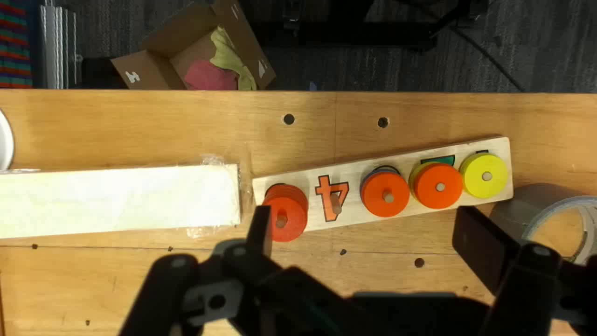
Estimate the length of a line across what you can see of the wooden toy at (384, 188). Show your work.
Real size: about 5.0 cm
Edges: (379, 157), (390, 217)
Size in the image = sqrt((390 - 379)^2 + (217 - 157)^2) = 61 px
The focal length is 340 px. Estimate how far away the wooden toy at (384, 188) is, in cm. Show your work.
Distance from the camera = focal length * real size / size in the image = 340 * 5.0 / 61 = 27.9 cm
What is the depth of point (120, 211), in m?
0.285
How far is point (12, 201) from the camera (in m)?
0.275
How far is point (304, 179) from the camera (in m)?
0.285
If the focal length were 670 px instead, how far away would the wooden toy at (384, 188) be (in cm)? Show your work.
Distance from the camera = focal length * real size / size in the image = 670 * 5.0 / 61 = 54.9 cm
